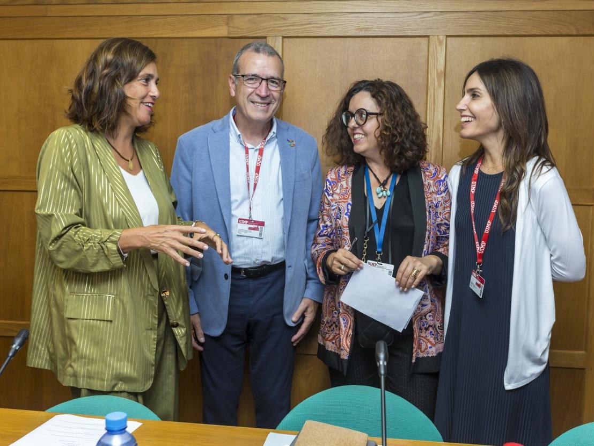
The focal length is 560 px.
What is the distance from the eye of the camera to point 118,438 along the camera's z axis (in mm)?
1101

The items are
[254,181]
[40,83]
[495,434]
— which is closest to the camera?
[495,434]

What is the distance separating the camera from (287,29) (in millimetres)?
2813

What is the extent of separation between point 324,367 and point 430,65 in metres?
1.64

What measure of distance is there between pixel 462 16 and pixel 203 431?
7.33ft

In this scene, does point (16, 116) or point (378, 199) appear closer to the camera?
point (378, 199)

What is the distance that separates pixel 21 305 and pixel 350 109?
2.13 metres

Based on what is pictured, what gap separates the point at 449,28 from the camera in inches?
107

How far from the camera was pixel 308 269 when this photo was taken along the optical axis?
102 inches

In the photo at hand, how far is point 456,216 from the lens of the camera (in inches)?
85.8

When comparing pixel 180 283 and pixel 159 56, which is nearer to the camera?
pixel 180 283

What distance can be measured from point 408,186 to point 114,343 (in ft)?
4.26

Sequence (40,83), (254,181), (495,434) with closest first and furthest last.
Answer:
(495,434), (254,181), (40,83)

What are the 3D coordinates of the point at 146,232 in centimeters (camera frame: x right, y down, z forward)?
(-51, 3, 191)

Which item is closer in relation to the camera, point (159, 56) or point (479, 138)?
point (479, 138)

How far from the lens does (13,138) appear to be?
306 centimetres

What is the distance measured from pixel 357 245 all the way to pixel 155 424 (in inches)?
43.0

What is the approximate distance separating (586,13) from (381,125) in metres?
1.22

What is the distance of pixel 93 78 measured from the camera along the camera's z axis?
80.7 inches

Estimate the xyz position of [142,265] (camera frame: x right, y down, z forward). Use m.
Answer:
(-0.58, 0.16, 2.10)

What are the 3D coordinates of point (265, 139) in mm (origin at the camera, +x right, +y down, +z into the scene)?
(-140, -374, 2536)

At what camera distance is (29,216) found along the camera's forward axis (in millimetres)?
3094

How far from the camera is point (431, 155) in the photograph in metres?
2.82
